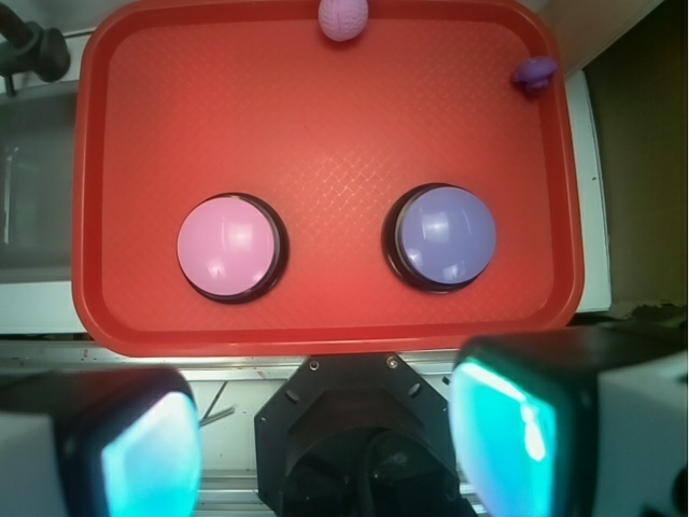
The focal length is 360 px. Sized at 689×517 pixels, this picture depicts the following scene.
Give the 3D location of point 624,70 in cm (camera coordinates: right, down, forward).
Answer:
(24.1, -15.6, 25.7)

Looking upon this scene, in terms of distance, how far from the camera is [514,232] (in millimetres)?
294

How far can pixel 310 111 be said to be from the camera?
0.30 metres

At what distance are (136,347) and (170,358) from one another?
0.03 meters

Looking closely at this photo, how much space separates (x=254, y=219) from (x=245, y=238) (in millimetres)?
16

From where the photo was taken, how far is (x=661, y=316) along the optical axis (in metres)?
0.25

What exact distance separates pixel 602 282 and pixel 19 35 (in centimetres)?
53.5

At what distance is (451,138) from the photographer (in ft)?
0.97

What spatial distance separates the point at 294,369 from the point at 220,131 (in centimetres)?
20.6

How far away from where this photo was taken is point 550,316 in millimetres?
282

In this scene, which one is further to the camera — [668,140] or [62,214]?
[62,214]

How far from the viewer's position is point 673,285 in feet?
0.77

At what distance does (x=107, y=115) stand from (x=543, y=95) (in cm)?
37.8

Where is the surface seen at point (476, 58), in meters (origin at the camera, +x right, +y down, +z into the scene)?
(0.132, -0.181, 0.302)

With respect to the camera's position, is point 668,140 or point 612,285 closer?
point 668,140

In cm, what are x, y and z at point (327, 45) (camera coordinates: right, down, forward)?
(0.1, -18.9, 30.0)

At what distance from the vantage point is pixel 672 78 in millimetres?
213

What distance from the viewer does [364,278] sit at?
28.9cm

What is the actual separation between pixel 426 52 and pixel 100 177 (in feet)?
0.98

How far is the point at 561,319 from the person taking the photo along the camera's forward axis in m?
0.28

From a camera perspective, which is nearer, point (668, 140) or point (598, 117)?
point (668, 140)
